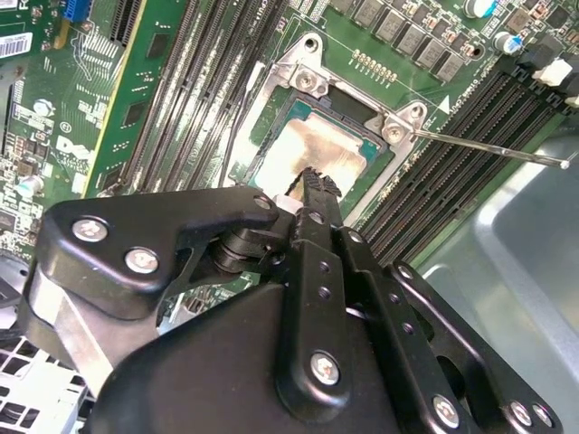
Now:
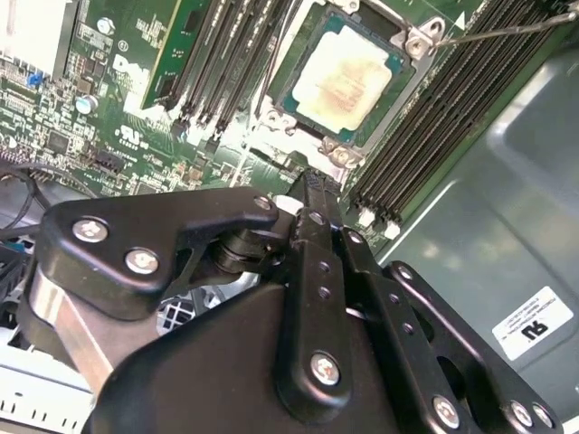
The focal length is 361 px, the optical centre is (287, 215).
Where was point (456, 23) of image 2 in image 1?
[439, 106]
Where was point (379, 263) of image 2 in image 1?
hidden
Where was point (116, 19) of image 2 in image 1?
[55, 101]
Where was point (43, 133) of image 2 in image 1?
out of view
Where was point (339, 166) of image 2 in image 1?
hidden
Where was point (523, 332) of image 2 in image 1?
out of view
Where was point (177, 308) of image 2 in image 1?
hidden
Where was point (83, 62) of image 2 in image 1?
[23, 144]
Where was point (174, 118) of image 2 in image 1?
hidden
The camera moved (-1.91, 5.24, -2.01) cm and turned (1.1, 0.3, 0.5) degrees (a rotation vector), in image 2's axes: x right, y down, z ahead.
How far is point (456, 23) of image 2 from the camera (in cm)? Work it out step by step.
Same point in image 1: (439, 106)
Lens distortion: small
Corrected for the turn = (439, 106) rotated by (-1.1, -0.3, -0.5) degrees = (435, 112)
Disparity in y = 112 - 23 = 89 px
Pixels from centre = 112 - 215 = -103 px
Depth = (focal length * move down - pixels from centre * move ahead) / disparity = (361 * 5.24 - (-103) * (-2.01)) / 89 = (1891.64 - 207.03) / 89 = 1684.61 / 89 = 18.9 cm
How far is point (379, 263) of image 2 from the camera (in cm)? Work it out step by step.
Same point in image 1: hidden, so can't triangulate
Depth ~ 25.8 cm
